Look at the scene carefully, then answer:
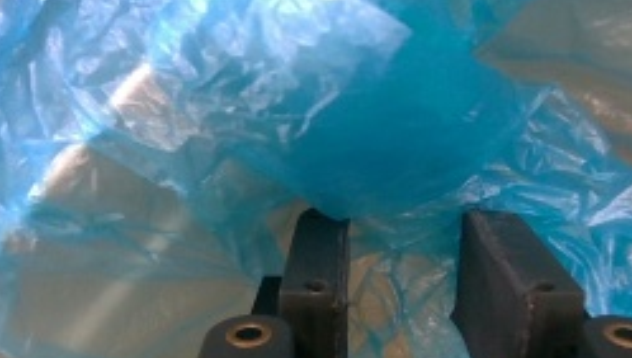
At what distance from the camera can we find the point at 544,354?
0.075 metres

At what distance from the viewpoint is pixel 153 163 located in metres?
0.105

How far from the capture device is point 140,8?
0.097m

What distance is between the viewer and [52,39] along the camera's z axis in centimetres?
11.2

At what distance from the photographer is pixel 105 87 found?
0.105 metres

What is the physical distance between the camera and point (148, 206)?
93 millimetres

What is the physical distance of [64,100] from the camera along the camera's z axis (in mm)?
106

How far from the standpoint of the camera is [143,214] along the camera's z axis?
93mm

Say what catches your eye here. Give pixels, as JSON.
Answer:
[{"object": "blue bag", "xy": [392, 135]}]

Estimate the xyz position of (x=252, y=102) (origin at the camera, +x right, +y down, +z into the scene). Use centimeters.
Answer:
(-0.9, -1.1, 8.1)
